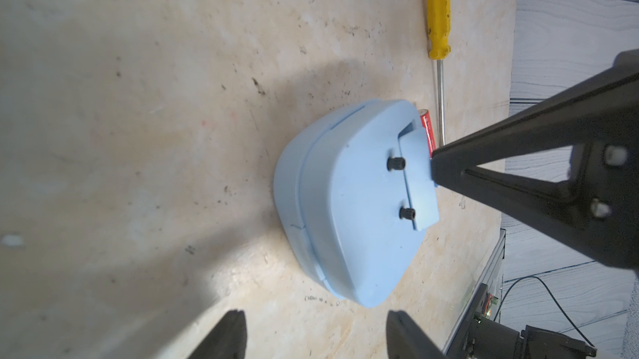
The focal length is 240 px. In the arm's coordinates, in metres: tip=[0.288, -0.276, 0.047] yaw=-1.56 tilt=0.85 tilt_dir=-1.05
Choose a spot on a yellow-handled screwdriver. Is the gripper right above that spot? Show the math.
Yellow-handled screwdriver: pixel (437, 8)
Spot straight below the gripper: (262, 286)
Error right in the image ≈ 0.157 m
Error up in the image ≈ 0.172 m
Image right, in the arm's axes = (cos(yaw), sin(yaw)) = (cos(-1.56), sin(-1.56)) = (0.011, -1.000)
Image up, in the arm's axes = (-sin(yaw), cos(yaw)) = (1.000, 0.011)
Move = error right × image right + error up × image up = 0.157 × (0.011, -1.000) + 0.172 × (1.000, 0.011) = (0.174, -0.155) m
Goal = tip + move = (0.288, -0.276) + (0.174, -0.155) = (0.462, -0.431) m
Distance to move = √(0.174² + (-0.155)²) = 0.233 m
Lined up (within 0.02 m)? 0.233 ≥ 0.02, so no
